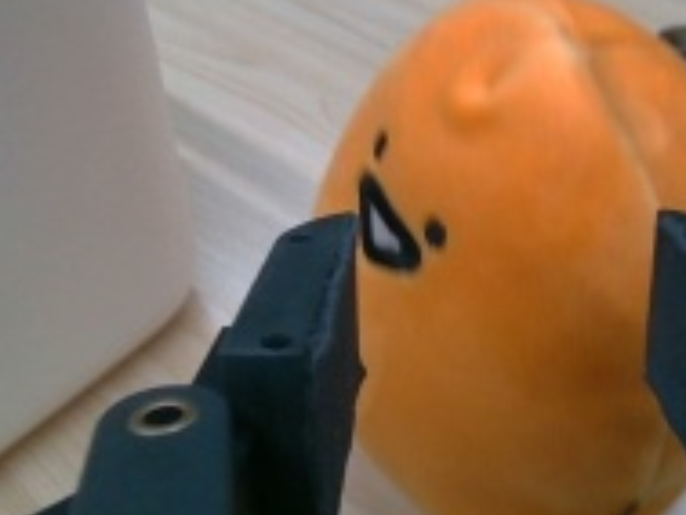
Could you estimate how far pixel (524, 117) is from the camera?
approx. 13.9 centimeters
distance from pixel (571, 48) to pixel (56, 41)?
approx. 11.3 centimeters
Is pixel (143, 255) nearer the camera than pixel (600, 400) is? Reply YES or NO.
NO
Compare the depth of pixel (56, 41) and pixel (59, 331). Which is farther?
pixel (59, 331)
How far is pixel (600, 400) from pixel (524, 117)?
approx. 5.2 centimeters
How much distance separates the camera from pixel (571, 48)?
approx. 14.0 centimeters
